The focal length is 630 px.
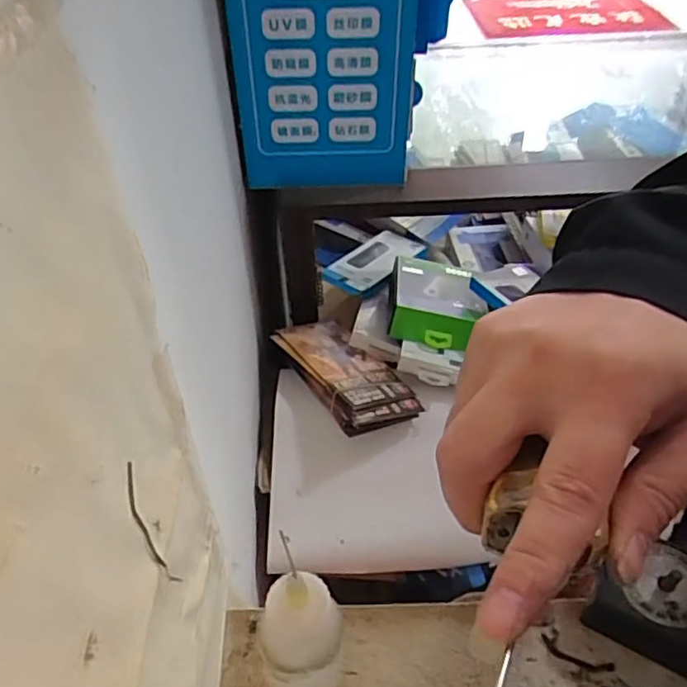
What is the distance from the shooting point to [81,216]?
0.308 m

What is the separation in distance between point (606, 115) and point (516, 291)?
67.4 centimetres

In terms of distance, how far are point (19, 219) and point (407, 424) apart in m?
0.705

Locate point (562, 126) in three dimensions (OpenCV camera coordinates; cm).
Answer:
(46.6, -45.9, 136.8)

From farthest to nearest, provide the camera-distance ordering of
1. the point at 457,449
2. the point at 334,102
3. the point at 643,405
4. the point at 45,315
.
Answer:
the point at 334,102, the point at 45,315, the point at 457,449, the point at 643,405

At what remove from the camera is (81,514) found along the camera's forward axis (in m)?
0.288

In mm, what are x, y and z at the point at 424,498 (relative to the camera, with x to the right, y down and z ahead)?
(114, 219, 882)

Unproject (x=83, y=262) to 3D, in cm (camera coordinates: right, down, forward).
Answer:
(-12.6, -3.9, 30.9)

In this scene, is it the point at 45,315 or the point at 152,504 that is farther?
the point at 152,504

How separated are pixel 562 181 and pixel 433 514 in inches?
20.19

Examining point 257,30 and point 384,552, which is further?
point 384,552

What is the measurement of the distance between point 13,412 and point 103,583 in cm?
11.8

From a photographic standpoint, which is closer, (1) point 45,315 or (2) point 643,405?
(2) point 643,405

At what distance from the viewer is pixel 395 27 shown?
0.792 m

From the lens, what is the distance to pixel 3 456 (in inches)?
9.01

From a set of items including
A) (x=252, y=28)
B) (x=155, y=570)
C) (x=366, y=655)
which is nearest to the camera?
(x=366, y=655)

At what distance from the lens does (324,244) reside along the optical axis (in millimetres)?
1227

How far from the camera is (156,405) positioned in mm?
422

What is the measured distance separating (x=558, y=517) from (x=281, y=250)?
0.803 meters

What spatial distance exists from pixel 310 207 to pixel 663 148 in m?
0.879

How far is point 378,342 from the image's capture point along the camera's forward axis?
38.08 inches

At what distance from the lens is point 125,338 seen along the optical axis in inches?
14.22

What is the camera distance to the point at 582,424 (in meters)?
0.195
